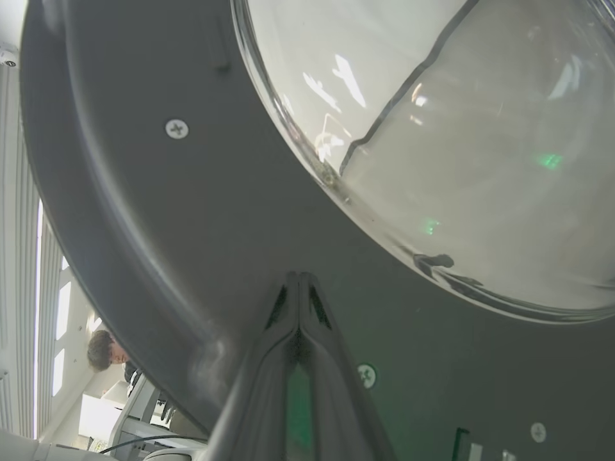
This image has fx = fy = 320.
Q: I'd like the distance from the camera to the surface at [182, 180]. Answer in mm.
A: Approx. 127 millimetres.
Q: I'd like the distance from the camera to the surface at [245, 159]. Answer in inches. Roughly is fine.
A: Approx. 6 inches.
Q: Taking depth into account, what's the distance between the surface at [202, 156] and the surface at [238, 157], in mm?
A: Approx. 16 millimetres.
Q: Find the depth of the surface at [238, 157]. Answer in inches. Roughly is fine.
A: Approx. 5 inches.
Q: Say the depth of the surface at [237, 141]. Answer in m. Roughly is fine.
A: Approx. 0.14 metres.
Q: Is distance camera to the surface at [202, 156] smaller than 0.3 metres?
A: Yes.
